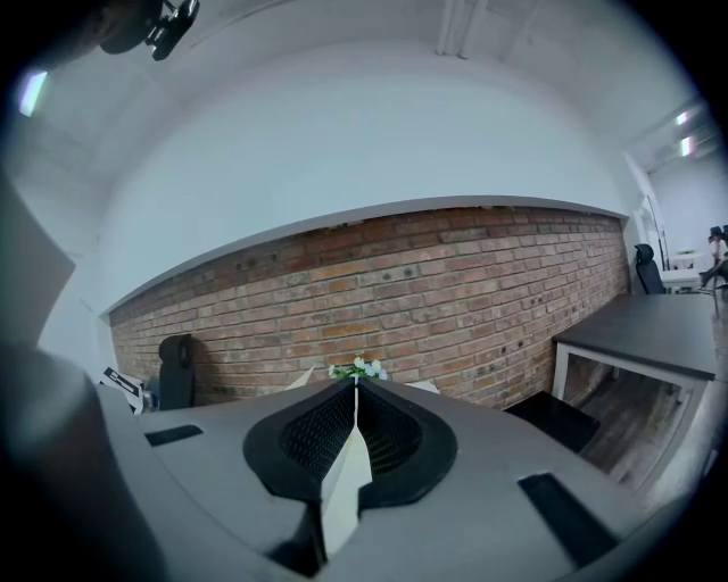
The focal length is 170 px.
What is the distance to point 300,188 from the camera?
0.535 meters

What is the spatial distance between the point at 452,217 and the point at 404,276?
33.7 cm

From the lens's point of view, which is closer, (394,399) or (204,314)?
(394,399)

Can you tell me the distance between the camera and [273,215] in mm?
538

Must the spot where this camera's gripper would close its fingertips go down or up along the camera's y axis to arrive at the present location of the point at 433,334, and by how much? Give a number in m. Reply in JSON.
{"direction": "down", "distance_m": 0.109}

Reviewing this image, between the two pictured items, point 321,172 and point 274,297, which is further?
point 274,297

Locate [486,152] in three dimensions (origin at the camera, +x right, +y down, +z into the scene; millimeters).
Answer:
(521, -589, 504)

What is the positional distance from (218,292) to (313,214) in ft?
1.993

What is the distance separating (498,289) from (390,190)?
60.4 cm

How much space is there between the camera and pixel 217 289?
0.694 meters

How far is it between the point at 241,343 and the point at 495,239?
1.236 m

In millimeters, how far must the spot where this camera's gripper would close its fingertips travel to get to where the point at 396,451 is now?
53

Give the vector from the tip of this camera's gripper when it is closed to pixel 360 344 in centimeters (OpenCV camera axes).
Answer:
(0.3, 14.6, 55.0)

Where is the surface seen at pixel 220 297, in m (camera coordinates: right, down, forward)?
(-0.674, 0.016, 0.693)

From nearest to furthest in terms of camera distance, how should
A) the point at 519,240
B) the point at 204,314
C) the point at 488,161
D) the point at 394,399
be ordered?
the point at 394,399, the point at 488,161, the point at 519,240, the point at 204,314

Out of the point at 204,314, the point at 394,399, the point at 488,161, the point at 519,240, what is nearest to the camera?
the point at 394,399

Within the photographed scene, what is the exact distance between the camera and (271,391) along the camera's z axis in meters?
0.669

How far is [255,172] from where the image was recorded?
54.7 centimetres

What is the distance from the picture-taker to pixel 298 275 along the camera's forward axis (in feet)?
2.212

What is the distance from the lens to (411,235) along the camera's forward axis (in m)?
0.654

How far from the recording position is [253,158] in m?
0.550

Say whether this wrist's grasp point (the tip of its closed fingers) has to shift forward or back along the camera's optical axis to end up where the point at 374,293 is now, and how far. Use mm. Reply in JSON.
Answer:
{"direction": "forward", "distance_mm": 552}

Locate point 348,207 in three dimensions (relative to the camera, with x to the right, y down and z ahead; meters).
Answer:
(-0.040, -0.282, 0.526)

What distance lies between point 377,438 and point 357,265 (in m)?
0.613

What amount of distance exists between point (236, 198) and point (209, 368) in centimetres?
84.0

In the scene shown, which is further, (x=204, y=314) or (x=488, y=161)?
(x=204, y=314)

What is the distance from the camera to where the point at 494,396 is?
61.7 cm
